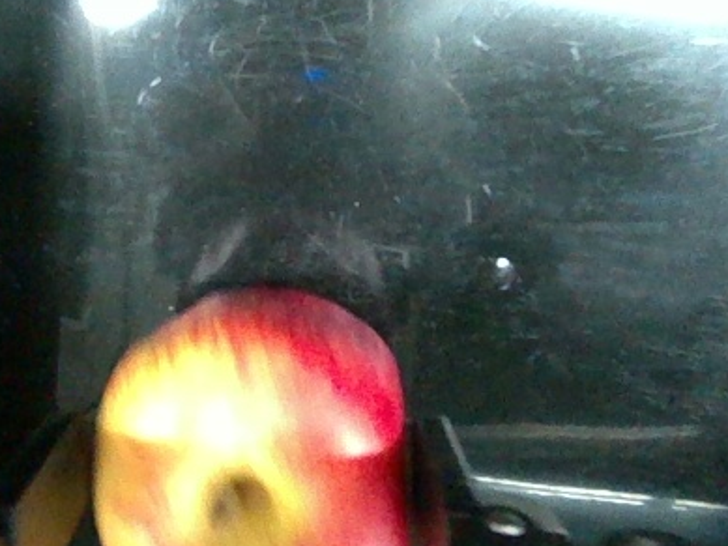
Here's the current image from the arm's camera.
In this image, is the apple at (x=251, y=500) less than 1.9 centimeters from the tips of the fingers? no
